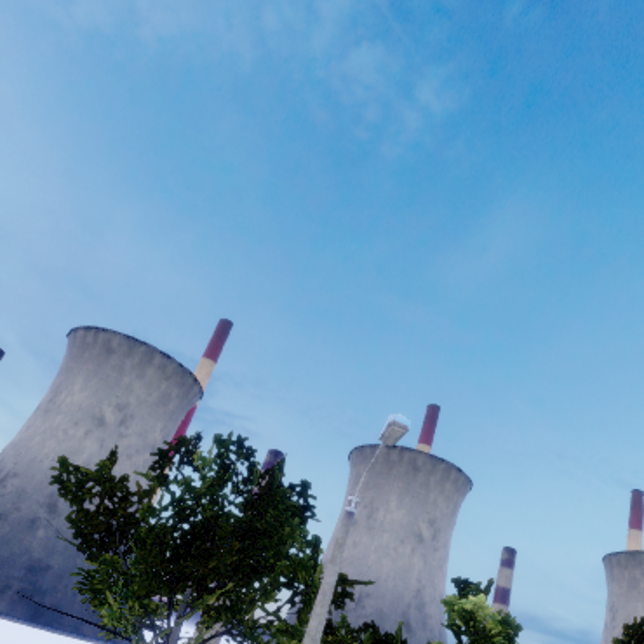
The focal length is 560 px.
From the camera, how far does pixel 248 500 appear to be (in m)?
16.3

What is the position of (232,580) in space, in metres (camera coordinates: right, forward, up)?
(-2.84, 16.79, -8.43)

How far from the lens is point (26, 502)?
76893 millimetres

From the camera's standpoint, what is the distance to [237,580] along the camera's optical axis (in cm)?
1685

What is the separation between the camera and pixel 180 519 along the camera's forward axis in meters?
12.8

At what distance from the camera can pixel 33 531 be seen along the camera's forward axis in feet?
243

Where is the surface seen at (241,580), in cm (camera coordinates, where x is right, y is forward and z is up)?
(-254, 1660, -834)

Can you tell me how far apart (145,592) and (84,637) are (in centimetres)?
7030

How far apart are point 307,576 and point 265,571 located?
261 cm

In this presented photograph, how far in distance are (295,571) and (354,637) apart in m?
6.38

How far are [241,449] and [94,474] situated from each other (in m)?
4.39

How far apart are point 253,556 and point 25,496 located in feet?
243

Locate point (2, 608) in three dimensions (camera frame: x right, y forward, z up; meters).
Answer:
(-39.00, 65.78, -35.85)

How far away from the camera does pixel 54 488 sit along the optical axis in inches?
3118

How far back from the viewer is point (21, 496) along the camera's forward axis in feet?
254

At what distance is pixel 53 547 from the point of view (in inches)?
2905
